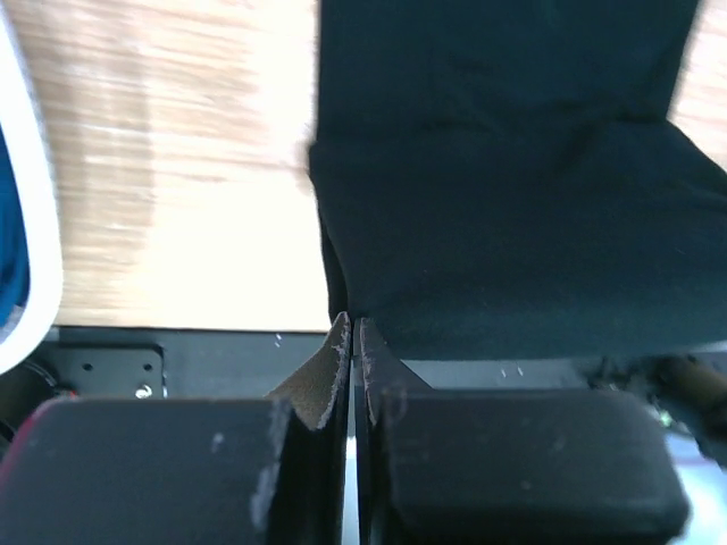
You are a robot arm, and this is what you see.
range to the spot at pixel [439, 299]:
20.6 centimetres.
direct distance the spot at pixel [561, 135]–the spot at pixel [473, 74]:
8.0 centimetres.
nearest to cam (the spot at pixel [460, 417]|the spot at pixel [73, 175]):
The spot at pixel [460, 417].
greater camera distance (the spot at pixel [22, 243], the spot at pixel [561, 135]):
The spot at pixel [561, 135].
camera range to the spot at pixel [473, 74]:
30.9 centimetres.
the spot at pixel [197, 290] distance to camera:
32.5 centimetres.
